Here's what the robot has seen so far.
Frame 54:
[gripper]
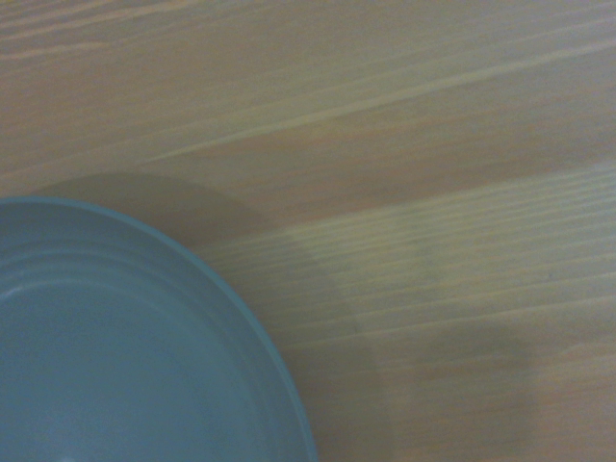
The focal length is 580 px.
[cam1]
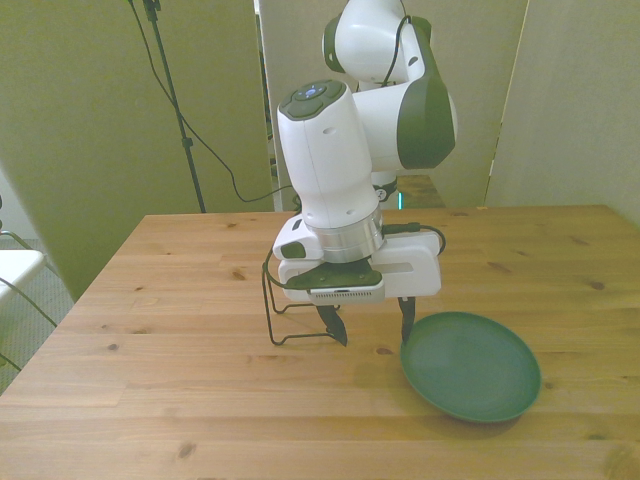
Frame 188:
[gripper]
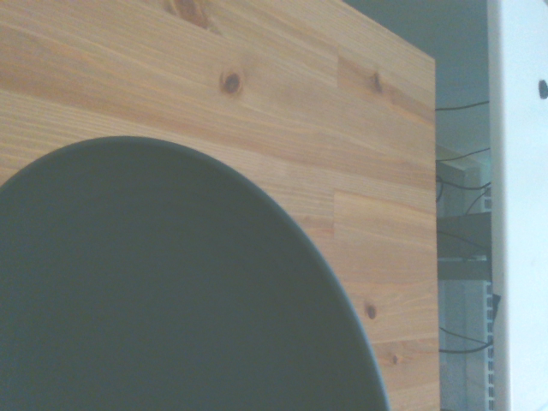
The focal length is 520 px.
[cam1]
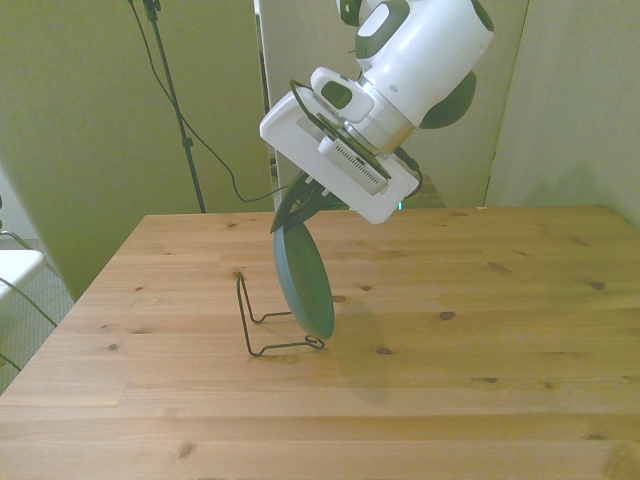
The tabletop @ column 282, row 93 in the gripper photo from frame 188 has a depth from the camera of 43.0 cm.
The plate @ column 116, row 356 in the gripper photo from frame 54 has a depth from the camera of 20.7 cm.
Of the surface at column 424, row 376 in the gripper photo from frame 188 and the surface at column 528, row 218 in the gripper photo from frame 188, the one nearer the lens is the surface at column 424, row 376 in the gripper photo from frame 188.
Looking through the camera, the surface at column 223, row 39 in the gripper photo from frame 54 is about 21.0 cm away.
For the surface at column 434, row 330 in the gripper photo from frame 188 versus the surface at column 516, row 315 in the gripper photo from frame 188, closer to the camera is the surface at column 434, row 330 in the gripper photo from frame 188.
